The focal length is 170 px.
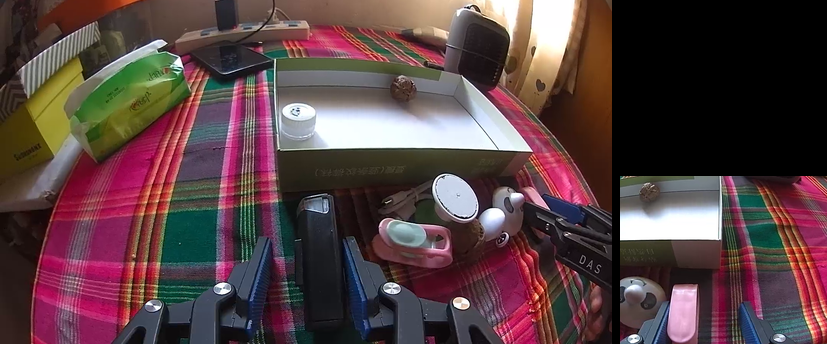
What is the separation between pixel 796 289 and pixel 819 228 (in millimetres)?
110

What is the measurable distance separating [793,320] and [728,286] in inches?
2.43

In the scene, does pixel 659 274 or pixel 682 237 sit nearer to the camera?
pixel 659 274

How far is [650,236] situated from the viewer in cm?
17.6

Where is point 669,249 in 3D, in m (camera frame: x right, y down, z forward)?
(-0.042, -0.009, 0.130)

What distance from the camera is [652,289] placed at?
11.5cm

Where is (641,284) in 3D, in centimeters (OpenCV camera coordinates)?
(-5.9, 1.8, 11.4)

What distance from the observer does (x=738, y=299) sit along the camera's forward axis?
134mm

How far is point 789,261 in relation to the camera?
16.2cm

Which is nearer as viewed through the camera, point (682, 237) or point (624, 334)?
point (624, 334)

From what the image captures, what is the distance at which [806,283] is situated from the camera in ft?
0.478

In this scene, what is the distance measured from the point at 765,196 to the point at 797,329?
0.634 ft

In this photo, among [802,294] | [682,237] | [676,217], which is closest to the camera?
[802,294]

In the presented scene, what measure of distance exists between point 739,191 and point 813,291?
0.181 meters

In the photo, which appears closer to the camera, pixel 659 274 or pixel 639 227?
pixel 659 274

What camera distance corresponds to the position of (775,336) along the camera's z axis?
7.9 centimetres

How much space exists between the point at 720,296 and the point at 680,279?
0.120ft

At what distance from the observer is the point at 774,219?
0.656 feet

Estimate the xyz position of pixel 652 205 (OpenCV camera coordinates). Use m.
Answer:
(-0.097, -0.076, 0.215)

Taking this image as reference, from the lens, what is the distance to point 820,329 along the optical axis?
115mm

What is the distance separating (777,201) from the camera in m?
0.234

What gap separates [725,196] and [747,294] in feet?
0.516

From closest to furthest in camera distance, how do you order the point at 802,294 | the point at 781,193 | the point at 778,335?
the point at 778,335, the point at 802,294, the point at 781,193
